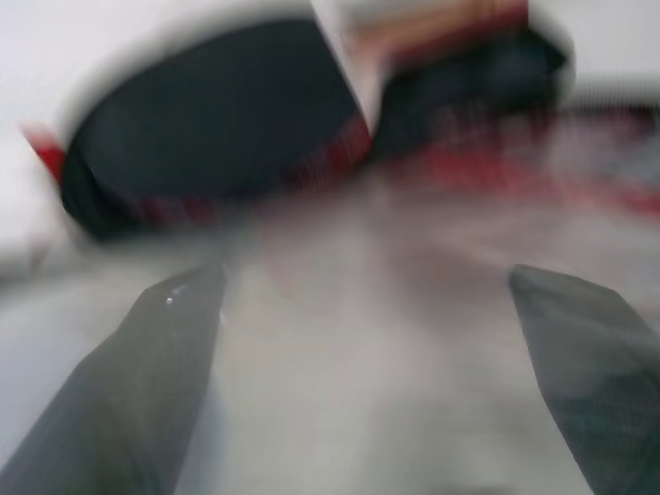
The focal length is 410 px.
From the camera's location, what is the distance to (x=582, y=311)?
7.1cm

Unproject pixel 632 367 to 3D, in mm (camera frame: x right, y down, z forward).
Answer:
(45, 18, 60)

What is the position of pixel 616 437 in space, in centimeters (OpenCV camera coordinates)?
(4.4, 2.9, 6.3)

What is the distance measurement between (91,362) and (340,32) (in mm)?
240

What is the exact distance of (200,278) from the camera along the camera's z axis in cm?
8.3

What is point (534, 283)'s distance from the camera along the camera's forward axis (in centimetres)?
8.7

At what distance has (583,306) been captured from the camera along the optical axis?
71 millimetres

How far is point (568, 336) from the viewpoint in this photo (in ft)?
0.243

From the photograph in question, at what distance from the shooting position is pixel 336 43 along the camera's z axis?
235mm

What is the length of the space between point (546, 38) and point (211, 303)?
0.225 meters

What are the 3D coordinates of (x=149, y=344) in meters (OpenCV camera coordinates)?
(-0.027, 0.014, 0.060)

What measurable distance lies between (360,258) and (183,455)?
11.0 centimetres

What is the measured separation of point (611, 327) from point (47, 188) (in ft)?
0.835

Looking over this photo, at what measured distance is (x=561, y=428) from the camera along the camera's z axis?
0.076m

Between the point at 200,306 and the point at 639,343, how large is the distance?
0.076 meters

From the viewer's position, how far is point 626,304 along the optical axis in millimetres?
70

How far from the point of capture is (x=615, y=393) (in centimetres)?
6.3

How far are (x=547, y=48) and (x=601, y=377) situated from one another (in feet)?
0.659
